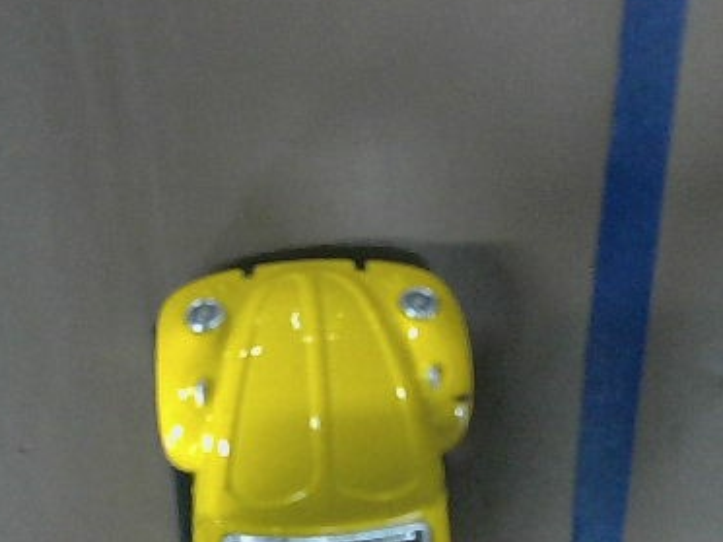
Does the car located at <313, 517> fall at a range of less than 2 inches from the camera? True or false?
False.

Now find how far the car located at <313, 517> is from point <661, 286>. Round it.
3 inches.

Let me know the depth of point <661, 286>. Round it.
6 inches.

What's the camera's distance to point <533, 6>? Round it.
6 inches.

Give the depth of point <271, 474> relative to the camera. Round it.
5 inches.

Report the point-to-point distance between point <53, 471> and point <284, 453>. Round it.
2 inches.

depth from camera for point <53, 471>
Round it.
6 inches.

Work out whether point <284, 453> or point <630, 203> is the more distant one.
Point <630, 203>.

